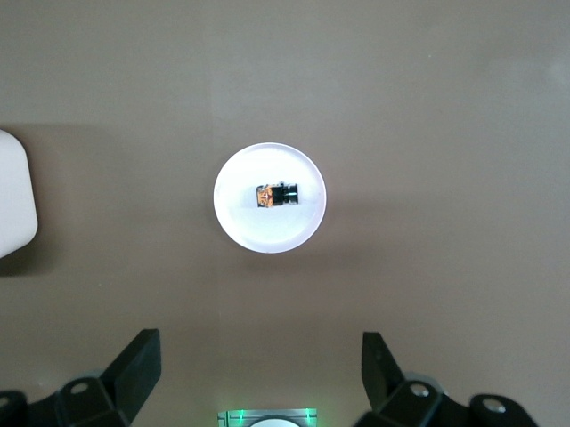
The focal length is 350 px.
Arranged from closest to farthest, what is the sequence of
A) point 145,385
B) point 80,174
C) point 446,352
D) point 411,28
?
1. point 145,385
2. point 411,28
3. point 80,174
4. point 446,352

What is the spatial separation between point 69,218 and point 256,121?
1.186ft

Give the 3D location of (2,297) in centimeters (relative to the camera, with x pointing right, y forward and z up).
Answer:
(-51.5, 61.8, -14.9)

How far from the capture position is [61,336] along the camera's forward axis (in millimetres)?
636

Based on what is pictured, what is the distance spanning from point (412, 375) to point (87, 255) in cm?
64.6

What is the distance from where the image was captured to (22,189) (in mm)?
540

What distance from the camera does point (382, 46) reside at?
0.537 m

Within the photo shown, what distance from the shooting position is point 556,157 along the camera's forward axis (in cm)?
57.9

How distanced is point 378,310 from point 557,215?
35.7 centimetres

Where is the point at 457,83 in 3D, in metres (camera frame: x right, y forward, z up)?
(0.274, 0.550, 0.213)

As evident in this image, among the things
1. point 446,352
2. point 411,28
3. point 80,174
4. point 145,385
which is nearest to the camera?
point 145,385

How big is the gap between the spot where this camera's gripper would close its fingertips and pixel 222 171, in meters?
0.424

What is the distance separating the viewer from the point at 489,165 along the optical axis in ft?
1.902

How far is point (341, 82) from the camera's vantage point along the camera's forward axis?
54.7cm

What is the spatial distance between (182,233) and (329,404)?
440 millimetres

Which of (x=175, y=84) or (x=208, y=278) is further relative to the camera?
(x=208, y=278)

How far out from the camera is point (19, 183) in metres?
0.532

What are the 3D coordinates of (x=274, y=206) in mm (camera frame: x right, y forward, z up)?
(-21, 585, 14)

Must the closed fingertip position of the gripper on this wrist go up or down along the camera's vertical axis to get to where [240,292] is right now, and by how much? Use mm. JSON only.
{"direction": "down", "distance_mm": 79}

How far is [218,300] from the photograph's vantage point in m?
0.625

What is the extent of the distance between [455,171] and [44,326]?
787mm

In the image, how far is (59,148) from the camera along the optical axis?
0.563 metres

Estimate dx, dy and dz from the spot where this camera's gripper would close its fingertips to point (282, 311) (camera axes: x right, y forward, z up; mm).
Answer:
(3, 468, -118)

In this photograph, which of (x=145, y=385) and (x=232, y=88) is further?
(x=232, y=88)

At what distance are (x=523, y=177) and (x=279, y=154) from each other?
16.52 inches

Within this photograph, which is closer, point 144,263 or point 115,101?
point 115,101

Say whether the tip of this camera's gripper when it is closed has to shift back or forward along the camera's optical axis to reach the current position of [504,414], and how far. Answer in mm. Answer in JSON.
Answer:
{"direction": "back", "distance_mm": 72}
